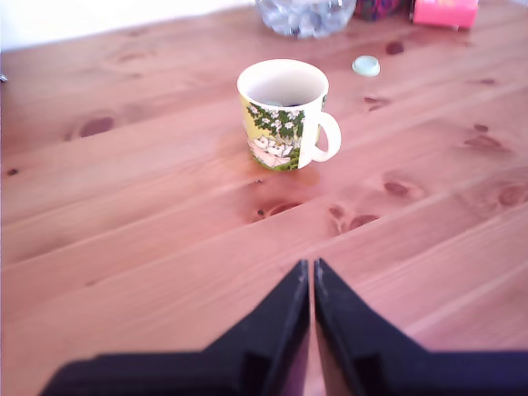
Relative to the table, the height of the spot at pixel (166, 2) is 25 mm.
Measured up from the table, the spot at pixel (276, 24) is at 16 mm.
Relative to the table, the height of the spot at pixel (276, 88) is 55 mm.
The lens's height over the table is 285 mm.
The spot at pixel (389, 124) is 0 mm above the table.
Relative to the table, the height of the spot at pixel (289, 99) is 42 mm.
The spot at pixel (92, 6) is 38 mm above the table.
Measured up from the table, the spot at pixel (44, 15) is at 37 mm.
